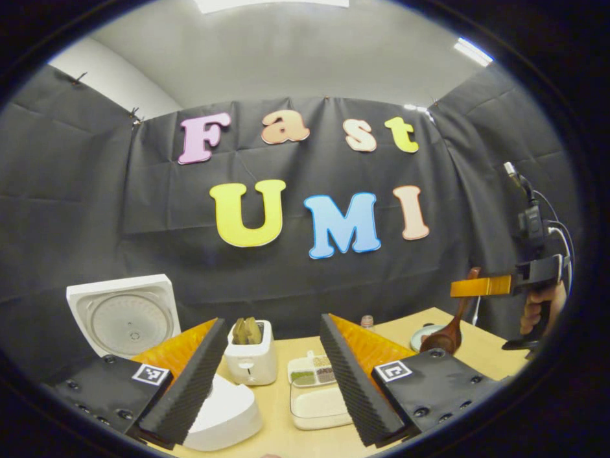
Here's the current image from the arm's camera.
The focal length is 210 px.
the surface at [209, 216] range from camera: 858 mm.
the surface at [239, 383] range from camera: 429 mm.
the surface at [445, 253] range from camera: 1015 mm.
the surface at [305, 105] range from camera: 977 mm.
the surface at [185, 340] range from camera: 93 mm.
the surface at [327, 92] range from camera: 2045 mm.
